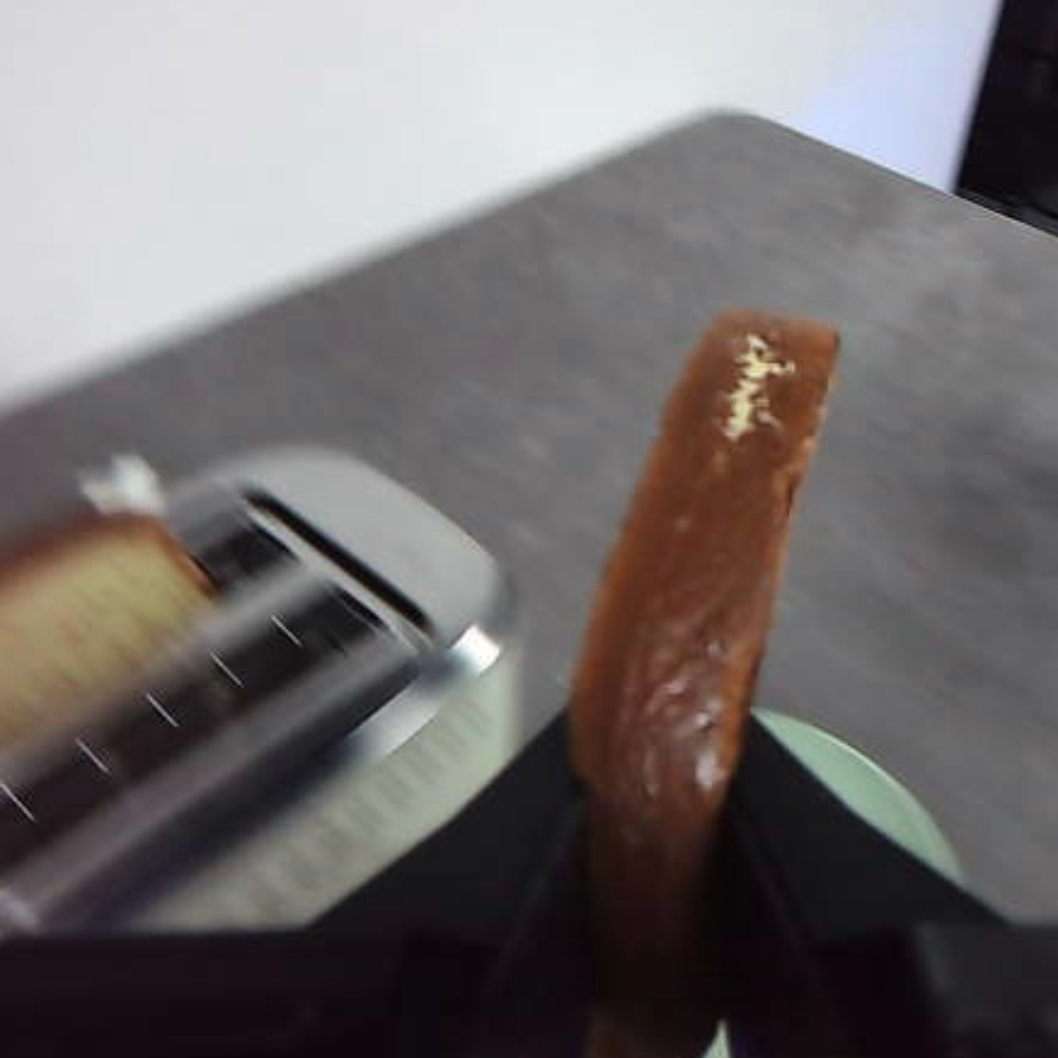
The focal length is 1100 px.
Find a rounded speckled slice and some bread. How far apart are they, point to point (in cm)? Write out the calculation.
Rounded speckled slice: at (30, 640), depth ≈ 35.9 cm
Bread: at (708, 555), depth ≈ 9.8 cm
Difference across the image ≈ 21.1 cm
Depth difference = 35.9 - 9.8 = 26.1 cm
Straight-line distance = √(difference across the image² + depth difference²) = √(21.1² + 26.1²) = 33.6 cm
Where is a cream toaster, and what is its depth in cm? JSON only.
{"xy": [332, 640], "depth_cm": 39.3}
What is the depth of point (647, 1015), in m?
0.102
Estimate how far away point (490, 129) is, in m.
0.968
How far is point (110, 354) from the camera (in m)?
0.795
